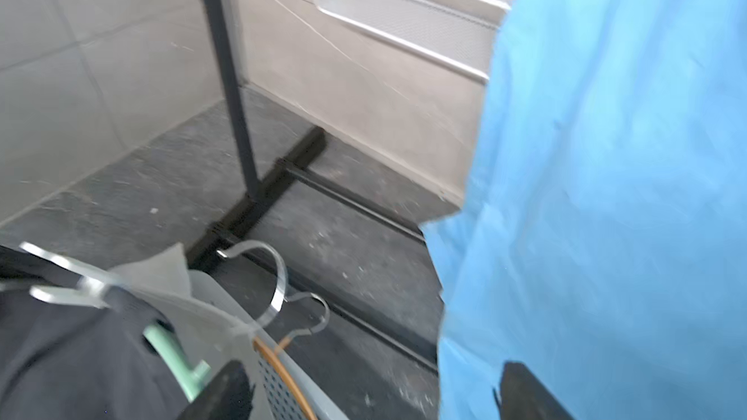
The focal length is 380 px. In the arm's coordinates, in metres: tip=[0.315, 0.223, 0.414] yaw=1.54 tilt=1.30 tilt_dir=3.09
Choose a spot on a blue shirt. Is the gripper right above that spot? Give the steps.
Blue shirt: pixel (706, 116)
Going straight down, the gripper lands: below the image
Gap right in the image: about 0.221 m
Gap up in the image: about 0.174 m
Image right, in the arm's axes = (cos(yaw), sin(yaw)) = (cos(1.54), sin(1.54)) = (0.031, 1.000)
Image up, in the arm's axes = (-sin(yaw), cos(yaw)) = (-1.000, 0.031)
Move = gap right * image right + gap up * image up = 0.221 * (0.031, 1.000) + 0.174 * (-1.000, 0.031) = (-0.167, 0.226) m
Goal = tip + move = (0.315, 0.223) + (-0.167, 0.226) = (0.148, 0.449) m
Distance to move = sqrt((-0.167)^2 + 0.226^2) = 0.281 m
Lined up (within 0.02 m)? 0.281 >= 0.02, so no
